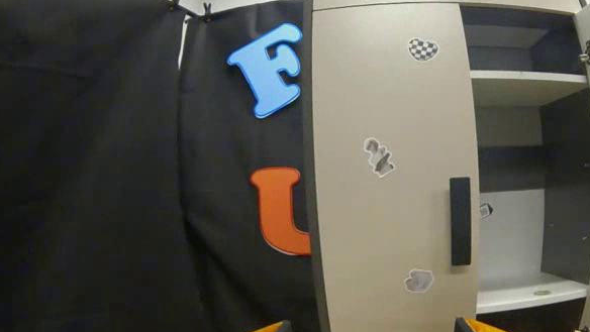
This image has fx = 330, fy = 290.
sensor-to-spot at pixel (x=110, y=161) distance	76.6 centimetres
farther target (the spot at pixel (x=501, y=323), the spot at pixel (x=230, y=169))	the spot at pixel (x=230, y=169)
distance between the spot at pixel (x=117, y=196) and the spot at pixel (x=335, y=56)	67.8 centimetres
distance camera to the spot at pixel (x=335, y=56)	46.7 centimetres
the spot at pixel (x=117, y=196) depth (from camera)	77.5 centimetres
